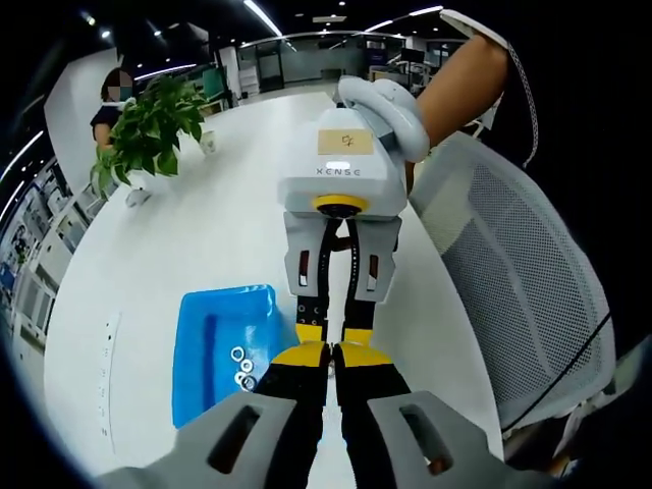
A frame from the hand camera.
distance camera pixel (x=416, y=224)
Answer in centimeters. about 33.9 cm
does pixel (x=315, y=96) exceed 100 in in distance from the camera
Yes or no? no
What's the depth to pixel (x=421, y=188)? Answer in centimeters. about 36.2 cm
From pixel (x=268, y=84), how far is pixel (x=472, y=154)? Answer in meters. about 6.532 m
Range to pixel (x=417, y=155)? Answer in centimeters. about 9.9 cm
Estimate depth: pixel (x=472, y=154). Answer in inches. about 10.4 in
